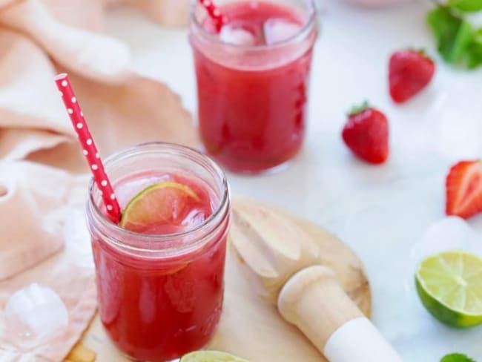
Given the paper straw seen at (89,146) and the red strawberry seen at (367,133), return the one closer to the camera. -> The paper straw
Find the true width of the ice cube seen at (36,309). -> 0.033 m
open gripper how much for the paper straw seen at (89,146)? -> 0.006 m
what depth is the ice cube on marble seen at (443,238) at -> 0.780 m
